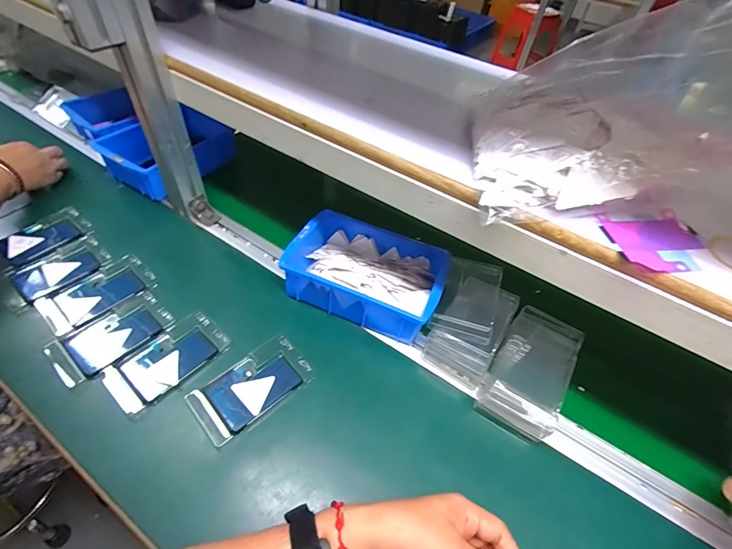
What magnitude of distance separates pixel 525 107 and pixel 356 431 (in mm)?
356

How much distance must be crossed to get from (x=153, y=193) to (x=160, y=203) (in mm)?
21

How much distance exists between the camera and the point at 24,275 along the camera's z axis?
48.5cm

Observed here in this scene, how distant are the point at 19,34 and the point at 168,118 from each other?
0.71 metres

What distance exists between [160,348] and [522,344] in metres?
0.42

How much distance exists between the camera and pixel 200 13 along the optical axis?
0.56m

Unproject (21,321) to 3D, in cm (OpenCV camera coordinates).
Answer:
(-41.7, 5.7, 45.5)

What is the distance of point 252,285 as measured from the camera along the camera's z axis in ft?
2.07

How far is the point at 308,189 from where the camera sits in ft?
3.34

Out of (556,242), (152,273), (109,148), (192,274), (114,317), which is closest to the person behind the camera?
(556,242)

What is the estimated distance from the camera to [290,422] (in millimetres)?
402

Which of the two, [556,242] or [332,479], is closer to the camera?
[556,242]

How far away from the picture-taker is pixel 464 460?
404 millimetres

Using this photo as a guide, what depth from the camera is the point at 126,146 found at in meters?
0.66

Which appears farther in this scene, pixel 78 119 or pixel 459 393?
pixel 78 119

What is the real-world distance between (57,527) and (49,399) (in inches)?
29.53

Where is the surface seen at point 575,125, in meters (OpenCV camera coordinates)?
(0.172, -0.122, 0.309)

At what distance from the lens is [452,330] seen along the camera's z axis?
444mm

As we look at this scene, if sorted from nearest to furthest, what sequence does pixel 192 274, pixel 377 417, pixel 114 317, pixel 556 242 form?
pixel 556 242 < pixel 377 417 < pixel 114 317 < pixel 192 274

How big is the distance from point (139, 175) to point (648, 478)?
29.94 inches

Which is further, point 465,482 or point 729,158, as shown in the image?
point 465,482

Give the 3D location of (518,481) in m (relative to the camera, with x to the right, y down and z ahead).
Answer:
(0.161, 0.220, 0.398)

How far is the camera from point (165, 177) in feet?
1.81
